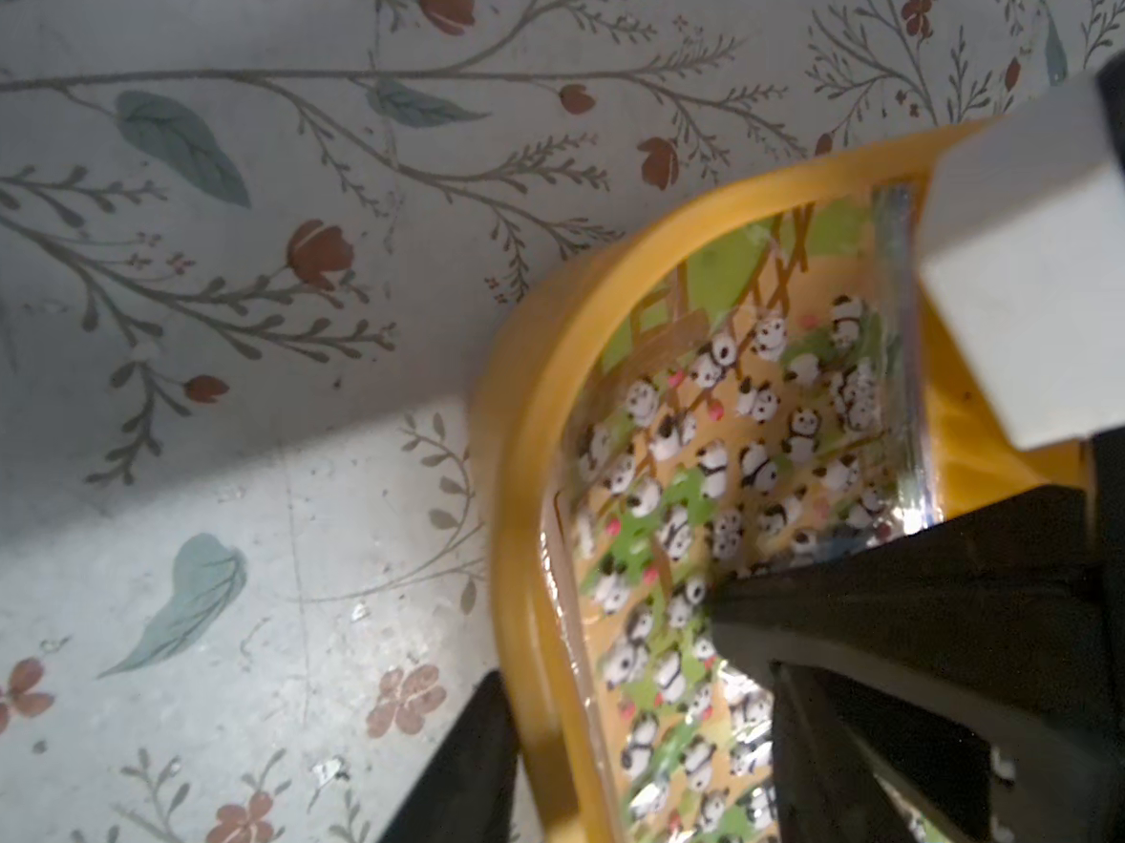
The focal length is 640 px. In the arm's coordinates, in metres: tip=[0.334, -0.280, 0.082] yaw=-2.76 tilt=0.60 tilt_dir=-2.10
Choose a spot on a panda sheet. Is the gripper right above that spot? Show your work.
Panda sheet: at (719, 459)
Spot straight below the gripper: (558, 594)
Error right in the image ≈ 0.038 m
Error up in the image ≈ 0.020 m
Image right, in the arm's axes = (cos(yaw), sin(yaw)) = (cos(-2.76), sin(-2.76)) = (-0.928, -0.372)
Image up, in the arm's axes = (-sin(yaw), cos(yaw)) = (0.372, -0.928)
Move = error right × image right + error up × image up = 0.038 × (-0.928, -0.372) + 0.020 × (0.372, -0.928) = (-0.028, -0.033) m
Target = tip + move = (0.334, -0.280) + (-0.028, -0.033) = (0.306, -0.313) m
Distance to move = √((-0.028)² + (-0.033)²) = 0.043 m
Lined up (within 0.02 m)? 0.043 ≥ 0.02, so no
